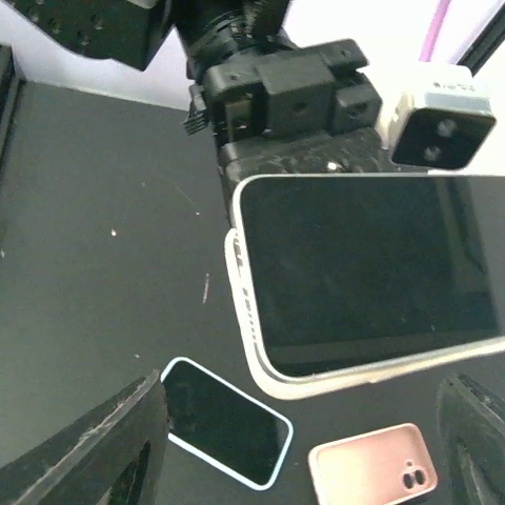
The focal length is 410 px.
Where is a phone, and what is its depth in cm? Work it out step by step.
Pixel: (222, 425)
Edges: (199, 457), (239, 391)
Size in the image = sqrt((239 - 199)^2 + (457 - 391)^2) = 77 px
True size ≈ 7.5 cm
Depth = focal length * true size / size in the image = 410 * 7.5 / 77 = 39.9 cm
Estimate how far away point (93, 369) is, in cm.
41.0
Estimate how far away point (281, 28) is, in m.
0.204
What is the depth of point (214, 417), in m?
0.421
